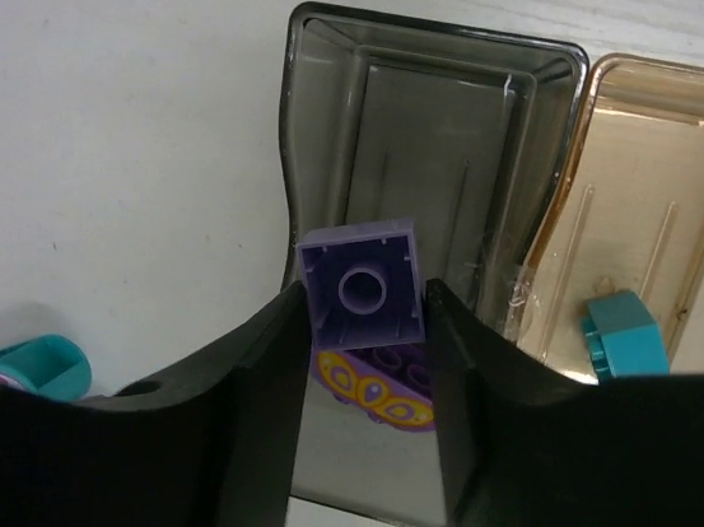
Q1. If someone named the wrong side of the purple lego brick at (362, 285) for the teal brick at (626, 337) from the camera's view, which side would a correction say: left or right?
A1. right

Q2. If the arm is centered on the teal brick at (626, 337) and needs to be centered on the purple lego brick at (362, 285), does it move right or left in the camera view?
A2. left

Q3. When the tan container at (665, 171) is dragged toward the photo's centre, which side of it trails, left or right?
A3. right

